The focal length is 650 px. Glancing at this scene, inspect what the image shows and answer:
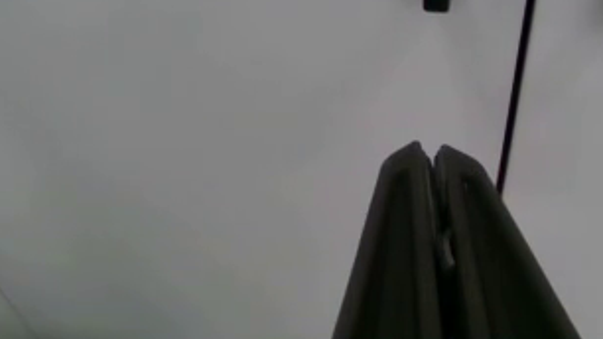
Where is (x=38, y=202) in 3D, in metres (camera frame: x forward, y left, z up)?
(0.419, 0.160, -0.020)

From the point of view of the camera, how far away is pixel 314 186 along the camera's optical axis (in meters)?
0.339

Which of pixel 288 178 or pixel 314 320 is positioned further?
pixel 314 320

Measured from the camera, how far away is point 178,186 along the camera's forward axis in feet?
1.214

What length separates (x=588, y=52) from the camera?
0.237 metres

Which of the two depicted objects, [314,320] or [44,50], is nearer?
[44,50]

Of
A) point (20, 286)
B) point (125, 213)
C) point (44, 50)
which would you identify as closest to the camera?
point (44, 50)

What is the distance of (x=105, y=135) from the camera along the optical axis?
0.352 meters

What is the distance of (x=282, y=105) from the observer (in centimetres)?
30.1

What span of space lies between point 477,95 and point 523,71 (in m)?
0.023

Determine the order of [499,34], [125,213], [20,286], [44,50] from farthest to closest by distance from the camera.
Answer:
1. [20,286]
2. [125,213]
3. [44,50]
4. [499,34]

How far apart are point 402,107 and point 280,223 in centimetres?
12.2

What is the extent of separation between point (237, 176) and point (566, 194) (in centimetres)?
17.1

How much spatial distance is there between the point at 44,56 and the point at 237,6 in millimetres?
109

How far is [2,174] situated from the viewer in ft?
1.331

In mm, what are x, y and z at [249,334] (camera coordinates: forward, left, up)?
(489, 37, -125)

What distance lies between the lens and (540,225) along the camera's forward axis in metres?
0.316

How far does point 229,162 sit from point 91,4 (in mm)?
102

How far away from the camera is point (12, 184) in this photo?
1.348 ft

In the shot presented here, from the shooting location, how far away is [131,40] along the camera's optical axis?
0.297 m

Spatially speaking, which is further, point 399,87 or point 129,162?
point 129,162

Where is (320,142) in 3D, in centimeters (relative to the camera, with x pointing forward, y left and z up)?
(31.4, -1.1, 1.3)

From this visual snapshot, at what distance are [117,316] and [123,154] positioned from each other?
0.209 meters
